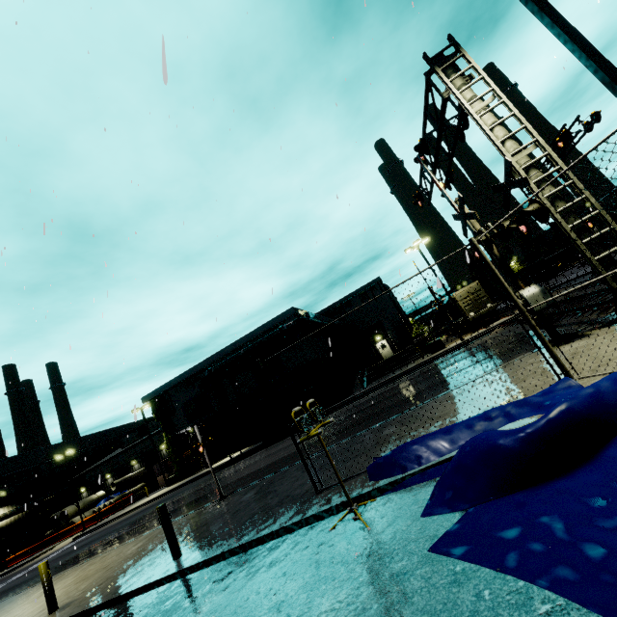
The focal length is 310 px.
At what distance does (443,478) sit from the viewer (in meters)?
4.13

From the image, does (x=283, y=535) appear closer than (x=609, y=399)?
No

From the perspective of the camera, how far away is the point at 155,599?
580 centimetres

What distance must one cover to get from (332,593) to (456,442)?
2.98 m

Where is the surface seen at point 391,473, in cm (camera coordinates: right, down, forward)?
(145, 288, 537)

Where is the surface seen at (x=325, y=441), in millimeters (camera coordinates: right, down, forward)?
(771, 6059, 14102)

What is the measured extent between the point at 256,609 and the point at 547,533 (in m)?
3.46

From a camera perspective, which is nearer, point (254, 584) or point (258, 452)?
point (254, 584)

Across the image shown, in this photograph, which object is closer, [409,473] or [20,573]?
[409,473]

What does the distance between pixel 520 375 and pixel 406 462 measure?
410 cm

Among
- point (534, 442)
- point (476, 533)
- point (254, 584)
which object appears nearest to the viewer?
point (476, 533)

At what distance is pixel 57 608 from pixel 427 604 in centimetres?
1065

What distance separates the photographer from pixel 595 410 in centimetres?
348

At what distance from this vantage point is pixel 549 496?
3074mm

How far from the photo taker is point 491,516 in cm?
323

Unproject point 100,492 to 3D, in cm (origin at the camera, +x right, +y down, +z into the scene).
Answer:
(-3207, 2835, 4762)

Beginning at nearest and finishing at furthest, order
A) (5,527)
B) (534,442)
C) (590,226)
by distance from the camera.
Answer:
(534,442)
(590,226)
(5,527)

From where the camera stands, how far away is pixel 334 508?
5.41 meters

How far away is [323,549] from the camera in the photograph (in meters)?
4.46

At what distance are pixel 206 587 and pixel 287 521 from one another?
1610mm

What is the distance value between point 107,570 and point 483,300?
31553 mm

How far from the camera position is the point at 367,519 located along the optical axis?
4.66 meters

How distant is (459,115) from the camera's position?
1054cm
